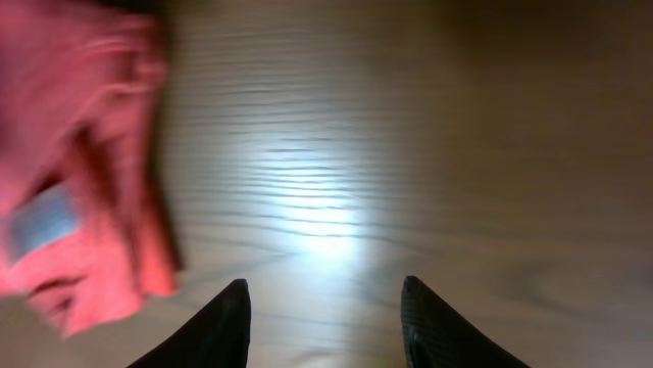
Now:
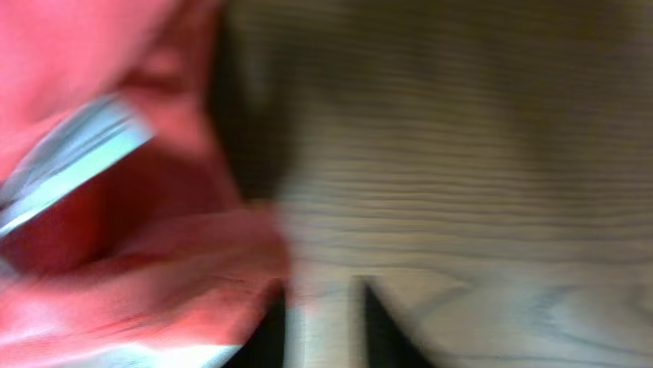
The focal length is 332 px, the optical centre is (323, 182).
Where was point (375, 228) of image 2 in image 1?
[334, 206]
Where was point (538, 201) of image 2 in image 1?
[514, 181]
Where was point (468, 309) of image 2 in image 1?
[441, 277]
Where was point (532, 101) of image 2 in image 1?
[494, 75]
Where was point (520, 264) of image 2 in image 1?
[498, 241]
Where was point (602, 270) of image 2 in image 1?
[615, 252]
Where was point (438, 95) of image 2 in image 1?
[375, 84]
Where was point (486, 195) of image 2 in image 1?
[446, 176]
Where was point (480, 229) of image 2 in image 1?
[443, 208]
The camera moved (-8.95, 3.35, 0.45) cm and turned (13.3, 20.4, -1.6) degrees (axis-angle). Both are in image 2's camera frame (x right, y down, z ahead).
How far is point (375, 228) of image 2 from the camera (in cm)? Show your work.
Same point in image 1: (334, 206)
Lens distortion: small
With the camera's turn undone = (334, 206) rotated by (-13.3, -20.4, 1.6) degrees = (207, 289)
Disparity in x = 207 - 375 = -168 px
Pixels from centre = 207 - 323 = -116 px
Depth = (focal length * move right - pixels from centre * move ahead) / disparity = (332 * (-8.95) - (-116) * 0.45) / (-168) = (-2971.4 - (-52.2)) / (-168) = -2919.2 / (-168) = 17.4 cm
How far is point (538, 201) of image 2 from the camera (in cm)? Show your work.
Same point in image 1: (514, 181)
Lens distortion: small
With the camera's turn undone = (514, 181) rotated by (-13.3, -20.4, 1.6) degrees = (380, 259)
Disparity in x = 380 - 538 = -158 px
Pixels from centre = 380 - 323 = 57 px
Depth = (focal length * move right - pixels from centre * move ahead) / disparity = (332 * (-8.95) - 57 * 0.45) / (-158) = (-2971.4 - 25.65) / (-158) = -2997.05 / (-158) = 19.0 cm
